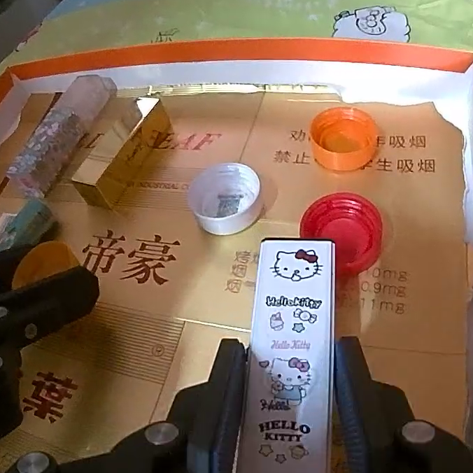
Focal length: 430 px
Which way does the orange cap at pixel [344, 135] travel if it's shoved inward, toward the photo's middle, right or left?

Left

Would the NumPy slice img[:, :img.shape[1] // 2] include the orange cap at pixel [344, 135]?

No

